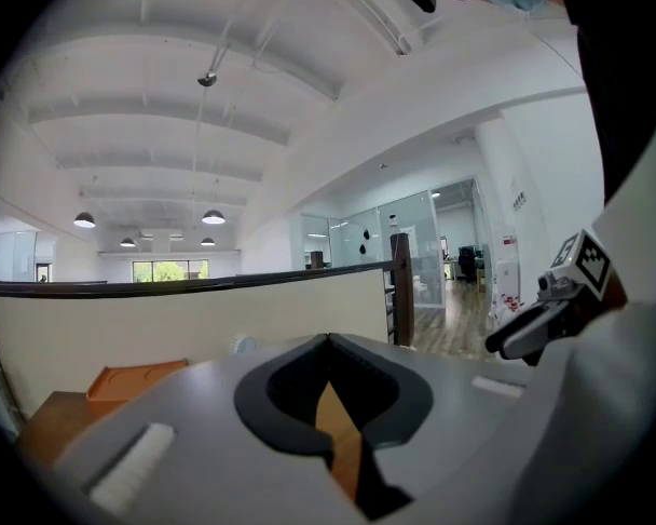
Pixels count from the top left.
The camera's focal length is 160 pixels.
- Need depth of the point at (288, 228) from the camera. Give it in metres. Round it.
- 3.45 metres
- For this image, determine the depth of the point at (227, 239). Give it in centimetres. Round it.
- 607 centimetres
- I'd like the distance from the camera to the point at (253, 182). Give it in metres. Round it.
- 3.85 metres
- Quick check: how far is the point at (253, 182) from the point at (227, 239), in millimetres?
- 3312 millimetres
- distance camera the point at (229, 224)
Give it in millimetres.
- 5658 millimetres
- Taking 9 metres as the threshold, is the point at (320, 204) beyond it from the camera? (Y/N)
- N
